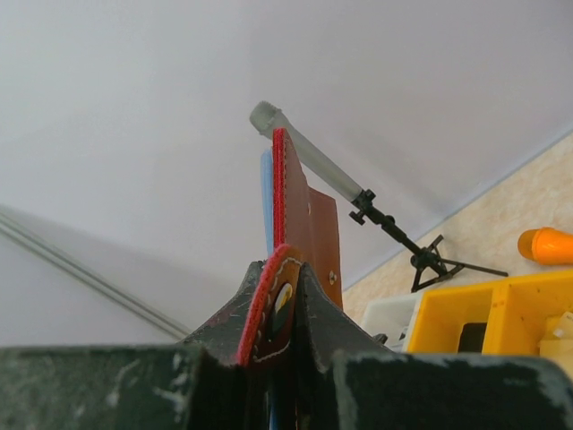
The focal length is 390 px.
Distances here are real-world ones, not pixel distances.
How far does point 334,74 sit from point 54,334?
0.90 metres

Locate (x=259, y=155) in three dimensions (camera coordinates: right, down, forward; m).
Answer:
(-0.054, -0.118, 0.771)

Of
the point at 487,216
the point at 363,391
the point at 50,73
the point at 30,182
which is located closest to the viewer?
the point at 363,391

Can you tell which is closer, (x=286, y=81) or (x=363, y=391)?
(x=363, y=391)

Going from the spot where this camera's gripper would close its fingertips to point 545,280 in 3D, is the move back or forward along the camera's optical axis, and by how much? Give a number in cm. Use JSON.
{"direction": "forward", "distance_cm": 26.2}

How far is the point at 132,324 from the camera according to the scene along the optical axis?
3.461 ft

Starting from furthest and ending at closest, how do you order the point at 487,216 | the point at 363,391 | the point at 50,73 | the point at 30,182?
the point at 30,182
the point at 50,73
the point at 487,216
the point at 363,391

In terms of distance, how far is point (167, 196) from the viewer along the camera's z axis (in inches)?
33.92

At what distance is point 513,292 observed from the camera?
43.7 cm

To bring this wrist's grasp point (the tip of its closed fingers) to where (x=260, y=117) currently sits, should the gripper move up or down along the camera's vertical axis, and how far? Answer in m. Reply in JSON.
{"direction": "up", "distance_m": 0.167}

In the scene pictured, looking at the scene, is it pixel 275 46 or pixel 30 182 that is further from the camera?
pixel 30 182

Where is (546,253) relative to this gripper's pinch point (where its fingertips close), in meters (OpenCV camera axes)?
(0.327, 0.027, 0.325)

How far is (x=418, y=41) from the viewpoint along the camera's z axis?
0.61 m

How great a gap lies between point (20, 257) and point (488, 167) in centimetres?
108.9

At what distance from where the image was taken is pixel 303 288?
11.2cm

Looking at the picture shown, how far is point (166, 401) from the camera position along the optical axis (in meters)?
0.03

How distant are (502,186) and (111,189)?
0.80 metres

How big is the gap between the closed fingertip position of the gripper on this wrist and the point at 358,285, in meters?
0.75

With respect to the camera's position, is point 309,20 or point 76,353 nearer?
point 76,353

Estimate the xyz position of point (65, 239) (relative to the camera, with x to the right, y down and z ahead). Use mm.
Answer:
(-557, 62, 984)

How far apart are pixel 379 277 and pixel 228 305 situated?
76.4 cm

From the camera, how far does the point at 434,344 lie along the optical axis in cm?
52.0

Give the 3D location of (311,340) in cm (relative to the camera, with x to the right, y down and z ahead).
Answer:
(0.5, 2.5, 7.7)

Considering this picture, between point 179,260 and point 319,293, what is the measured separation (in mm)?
909

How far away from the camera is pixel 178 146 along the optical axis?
0.78 meters

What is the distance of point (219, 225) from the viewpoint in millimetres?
888

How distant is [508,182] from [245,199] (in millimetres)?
509
